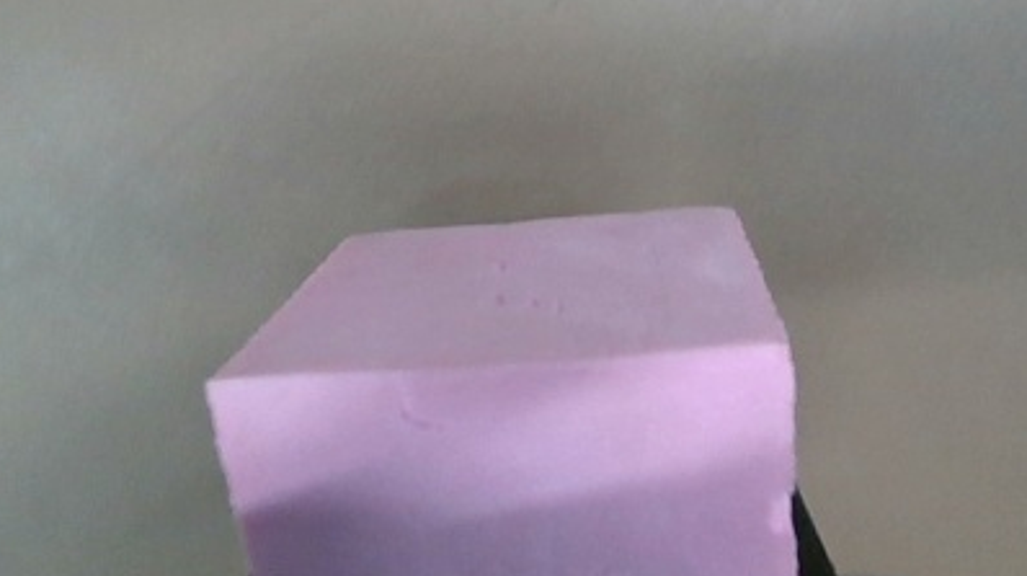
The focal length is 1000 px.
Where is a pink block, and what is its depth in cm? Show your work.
Position in the image: (507, 453)
Edge pixels: (232, 492), (794, 484)
Size in pixels = √((794 - 232)² + (492 - 484)²) = 562 px
Actual size ≈ 6.3 cm
Depth = focal length · actual size / size in pixels = 1000 · 6.3 / 562 = 11.2 cm
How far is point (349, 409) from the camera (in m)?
0.107
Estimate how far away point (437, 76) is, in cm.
26.1
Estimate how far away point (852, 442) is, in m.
0.274
